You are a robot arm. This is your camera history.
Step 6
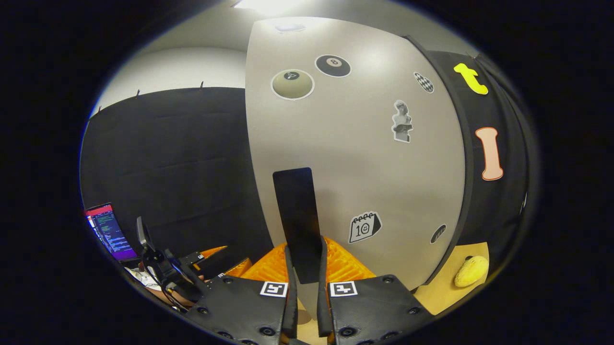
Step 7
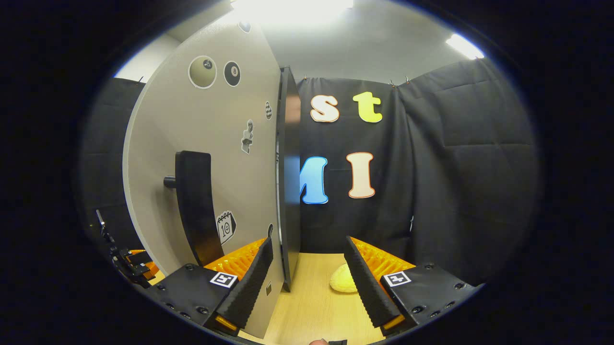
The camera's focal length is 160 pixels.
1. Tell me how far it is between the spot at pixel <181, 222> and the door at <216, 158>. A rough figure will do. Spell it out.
eight centimetres
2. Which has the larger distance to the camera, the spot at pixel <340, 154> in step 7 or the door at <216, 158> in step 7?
the spot at pixel <340, 154> in step 7
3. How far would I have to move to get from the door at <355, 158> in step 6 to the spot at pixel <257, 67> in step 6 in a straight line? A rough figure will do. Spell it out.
sixteen centimetres
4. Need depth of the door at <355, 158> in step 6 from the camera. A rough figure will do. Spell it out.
fourteen centimetres
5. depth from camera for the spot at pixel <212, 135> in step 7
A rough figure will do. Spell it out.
thirteen centimetres
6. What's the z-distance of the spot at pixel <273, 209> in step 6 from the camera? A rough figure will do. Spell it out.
fourteen centimetres
